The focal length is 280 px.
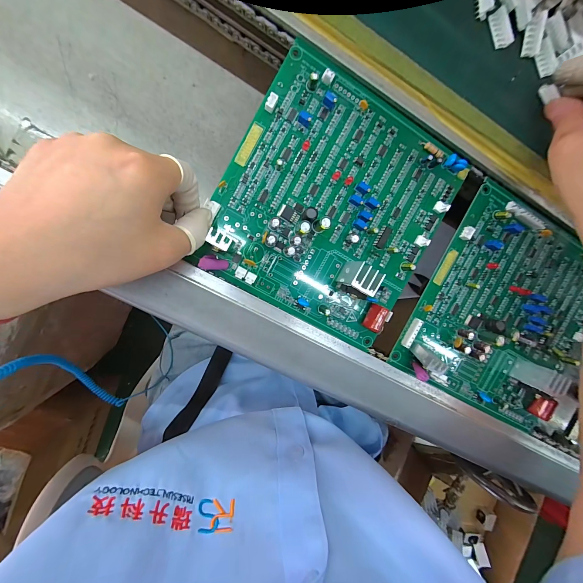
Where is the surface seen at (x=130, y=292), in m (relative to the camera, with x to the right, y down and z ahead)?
(-0.117, 0.000, 0.203)

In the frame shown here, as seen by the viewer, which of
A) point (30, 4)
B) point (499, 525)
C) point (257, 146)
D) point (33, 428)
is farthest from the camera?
point (33, 428)

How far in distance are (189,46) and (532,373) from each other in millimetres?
471

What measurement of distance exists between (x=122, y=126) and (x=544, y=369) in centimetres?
47.4

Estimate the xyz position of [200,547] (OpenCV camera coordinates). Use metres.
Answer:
(-0.052, 0.146, 0.159)

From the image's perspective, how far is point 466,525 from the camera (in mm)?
579

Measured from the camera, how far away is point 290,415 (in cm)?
25.6

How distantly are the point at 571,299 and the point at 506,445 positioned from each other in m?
0.16

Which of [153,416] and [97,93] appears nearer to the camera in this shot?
[97,93]

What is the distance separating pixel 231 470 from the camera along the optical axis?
7.80 inches

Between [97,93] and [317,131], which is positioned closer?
[317,131]

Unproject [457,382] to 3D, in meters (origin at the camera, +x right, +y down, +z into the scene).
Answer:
(0.158, 0.087, 0.266)

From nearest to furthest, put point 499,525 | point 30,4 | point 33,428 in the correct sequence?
point 30,4 < point 499,525 < point 33,428

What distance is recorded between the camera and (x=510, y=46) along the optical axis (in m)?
0.23

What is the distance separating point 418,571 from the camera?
0.17 meters

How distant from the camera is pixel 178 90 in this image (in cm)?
29.8

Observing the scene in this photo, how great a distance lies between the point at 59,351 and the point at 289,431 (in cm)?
59.0

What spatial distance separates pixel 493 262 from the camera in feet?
0.84

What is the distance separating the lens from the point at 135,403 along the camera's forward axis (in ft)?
1.66

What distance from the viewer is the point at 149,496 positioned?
0.526 ft

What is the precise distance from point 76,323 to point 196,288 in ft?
1.79

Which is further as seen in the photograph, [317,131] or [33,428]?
[33,428]

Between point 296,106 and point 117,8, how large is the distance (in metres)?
0.23
